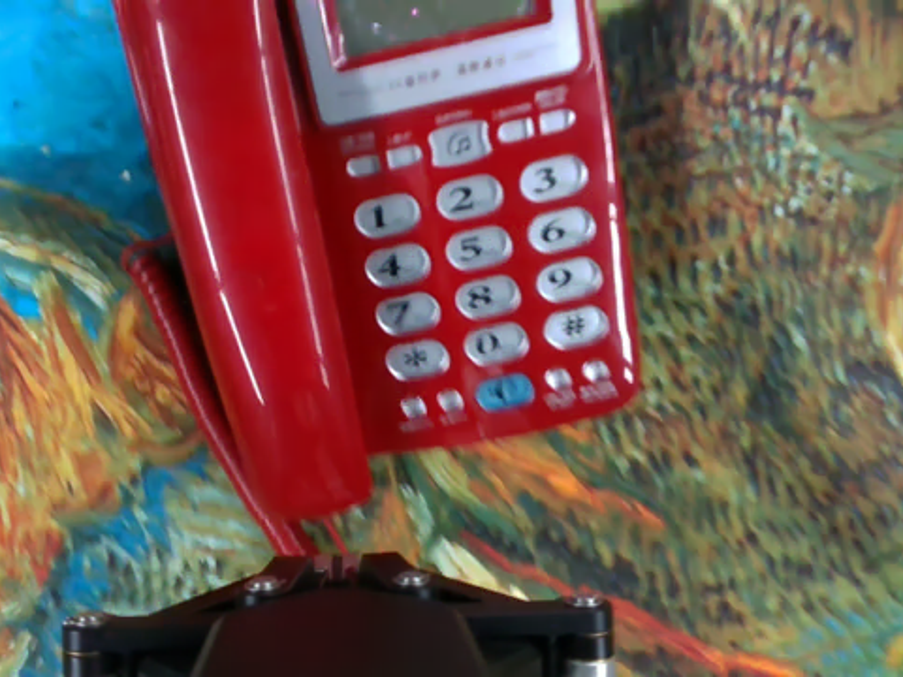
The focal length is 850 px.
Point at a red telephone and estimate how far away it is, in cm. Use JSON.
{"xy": [380, 130], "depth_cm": 29.9}
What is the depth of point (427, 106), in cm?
29.6
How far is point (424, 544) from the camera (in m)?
0.359
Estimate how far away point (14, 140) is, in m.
0.355
